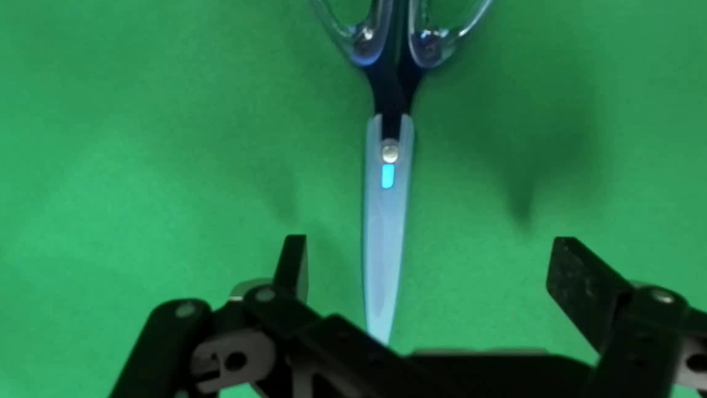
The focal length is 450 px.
How far does the camera sit from the scissors near (386, 203), in millimeters? Answer in JSON.
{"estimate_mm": 172}
Distance to point (507, 190) exceeds distance to point (405, 71) by how much, in millimeters? Answer in JSON.
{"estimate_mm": 27}
Find the depth of point (50, 123). [millimeters] Answer in JSON.
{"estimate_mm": 157}
In this picture, how far from the camera is point (194, 91), in millimeters? Answer in JSON.
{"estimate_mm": 155}
